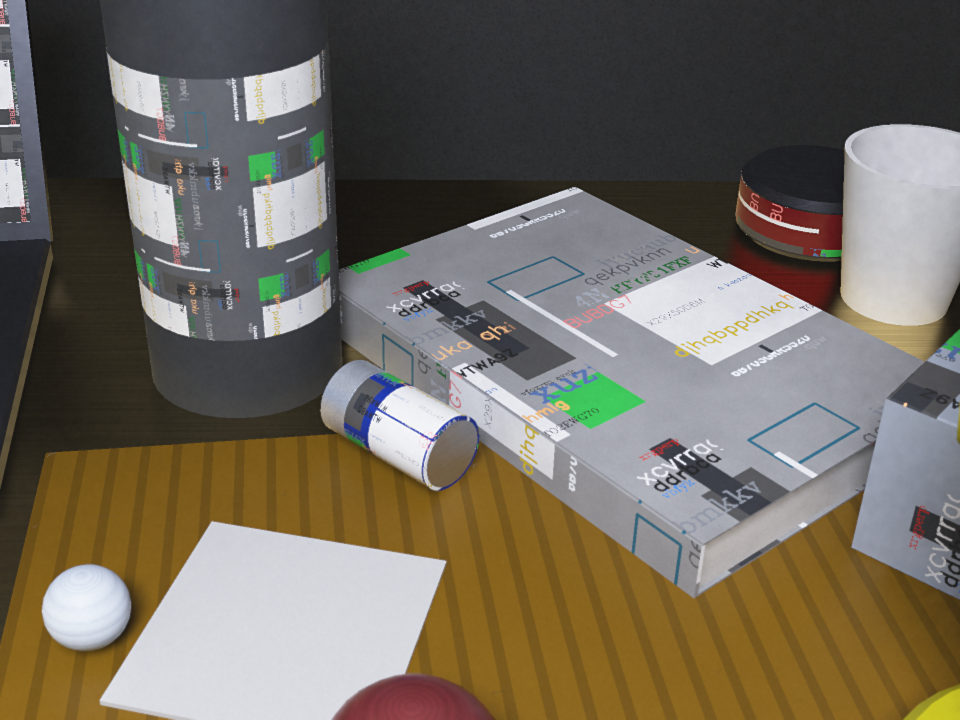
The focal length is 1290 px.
What's the depth to the tile located at (275, 628) in millimeters? Format: JSON
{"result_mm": 454}

What is the distance between the camera and the ball located at (86, 607) in millimeters? Format: JSON
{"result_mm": 429}

I'm trying to figure out if the point at (738, 220) or the point at (222, 380) is closer to the camera. Which? Format: JSON
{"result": "point at (222, 380)"}

Is the cup located at (901, 223) out past 1000mm from the camera? Format: JSON
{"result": false}

In three-dimensional space, how far apart are the cup located at (901, 223) and the tile located at (275, 628) in millimeters? Format: JSON
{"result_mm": 351}

Which of the point at (629, 340) and the point at (896, 554) is the camera farther from? Format: JSON
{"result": "point at (629, 340)"}

Is the battery located at (400, 424) out past 1000mm from the camera? Format: JSON
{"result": false}

What distance is the point at (881, 299) from the camera at in millimeters? Format: JSON
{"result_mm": 639}

